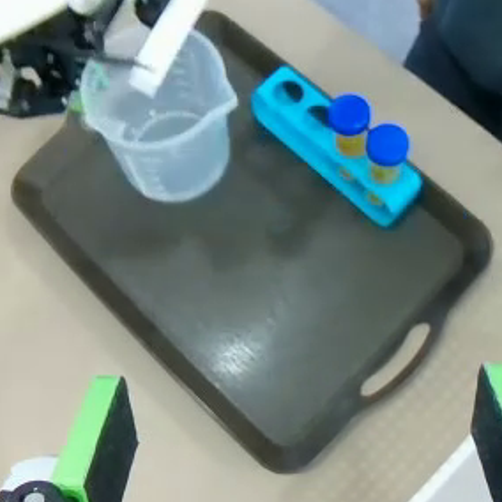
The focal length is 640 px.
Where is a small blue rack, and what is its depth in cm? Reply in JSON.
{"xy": [287, 103], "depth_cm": 59.9}
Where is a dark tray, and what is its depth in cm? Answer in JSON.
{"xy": [264, 289], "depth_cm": 57.6}
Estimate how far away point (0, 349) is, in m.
0.57
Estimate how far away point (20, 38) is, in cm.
31.4
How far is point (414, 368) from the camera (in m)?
0.51
